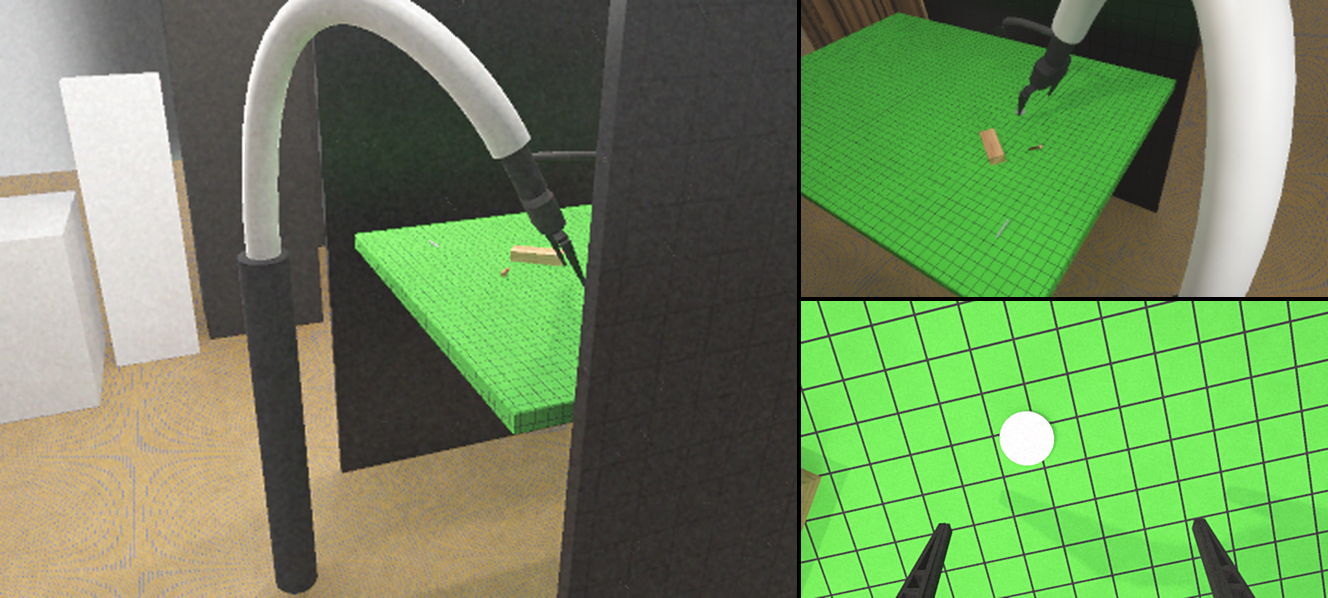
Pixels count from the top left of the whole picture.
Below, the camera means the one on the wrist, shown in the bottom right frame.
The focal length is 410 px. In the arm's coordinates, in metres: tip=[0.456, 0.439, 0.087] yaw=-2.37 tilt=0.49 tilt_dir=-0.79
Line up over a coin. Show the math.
Coin: pixel (1027, 438)
Spot straight below the gripper: (1071, 504)
Error right in the image ≈ -0.018 m
Error up in the image ≈ 0.030 m
Image right, in the arm's axes = (cos(yaw), sin(yaw)) = (cos(-2.37), sin(-2.37)) = (-0.717, -0.697)
Image up, in the arm's axes = (-sin(yaw), cos(yaw)) = (0.697, -0.717)
Move = error right × image right + error up × image up = -0.018 × (-0.717, -0.697) + 0.030 × (0.697, -0.717) = (0.034, -0.009) m
Target = tip + move = (0.456, 0.439) + (0.034, -0.009) = (0.490, 0.430) m
Length of the move = √(0.034² + (-0.009)²) = 0.035 m
Lined up already (within 0.02 m)? 0.035 ≥ 0.02, so no
